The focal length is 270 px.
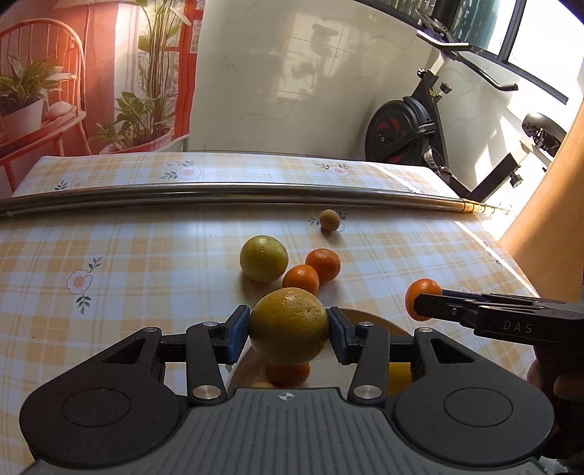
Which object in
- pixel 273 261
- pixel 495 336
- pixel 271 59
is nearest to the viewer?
pixel 495 336

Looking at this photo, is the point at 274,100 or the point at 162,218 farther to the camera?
the point at 274,100

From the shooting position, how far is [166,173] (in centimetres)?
37.2

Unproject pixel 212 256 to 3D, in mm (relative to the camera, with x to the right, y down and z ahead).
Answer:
(-79, 9, 284)

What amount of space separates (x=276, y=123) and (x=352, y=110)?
0.454 metres

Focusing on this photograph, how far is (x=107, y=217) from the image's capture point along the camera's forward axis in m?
0.284

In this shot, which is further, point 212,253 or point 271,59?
point 271,59

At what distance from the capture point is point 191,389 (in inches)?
2.40

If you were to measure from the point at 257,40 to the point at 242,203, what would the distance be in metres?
1.128

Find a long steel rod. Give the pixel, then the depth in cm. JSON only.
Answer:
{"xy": [256, 194], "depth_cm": 34.5}

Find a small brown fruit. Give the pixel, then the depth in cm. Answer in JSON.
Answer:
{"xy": [329, 220], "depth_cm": 34.4}

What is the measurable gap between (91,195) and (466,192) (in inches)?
44.45

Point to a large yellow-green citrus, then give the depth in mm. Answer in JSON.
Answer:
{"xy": [288, 322], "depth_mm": 120}

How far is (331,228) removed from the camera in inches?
13.65

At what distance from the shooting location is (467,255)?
1.283ft

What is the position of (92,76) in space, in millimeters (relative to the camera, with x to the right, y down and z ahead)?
(-578, -511, 536)

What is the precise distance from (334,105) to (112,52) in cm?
116.6

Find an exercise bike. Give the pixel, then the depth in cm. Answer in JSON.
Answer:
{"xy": [405, 128], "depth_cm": 111.8}

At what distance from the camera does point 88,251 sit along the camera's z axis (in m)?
0.244

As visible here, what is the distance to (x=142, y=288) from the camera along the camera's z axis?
235 mm

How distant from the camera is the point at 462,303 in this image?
16.6cm

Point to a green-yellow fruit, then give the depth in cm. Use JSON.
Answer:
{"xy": [264, 258], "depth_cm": 25.1}

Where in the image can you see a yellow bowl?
(369, 315)
